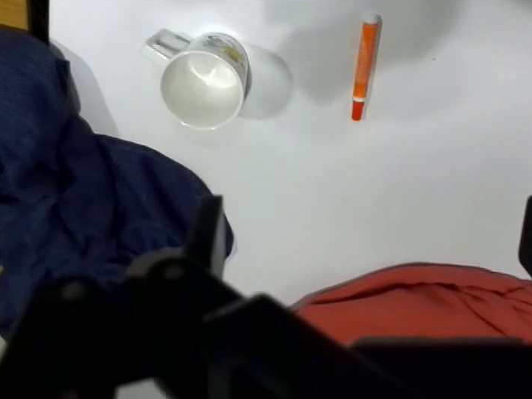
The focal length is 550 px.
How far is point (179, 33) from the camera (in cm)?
66.0
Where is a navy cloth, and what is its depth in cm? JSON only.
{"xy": [49, 199], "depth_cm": 69.0}
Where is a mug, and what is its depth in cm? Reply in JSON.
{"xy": [204, 85], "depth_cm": 67.5}
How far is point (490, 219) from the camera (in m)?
0.743
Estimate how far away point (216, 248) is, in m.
0.129
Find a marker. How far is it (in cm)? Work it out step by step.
Pixel: (371, 18)
Edge pixels: (357, 120), (373, 13)
Apparent size = √((373 − 357)² + (120 − 13)²) = 108 px
Actual size ≈ 12.6 cm
Depth = focal length × actual size / apparent size = 550 × 12.6 / 108 = 64.2 cm
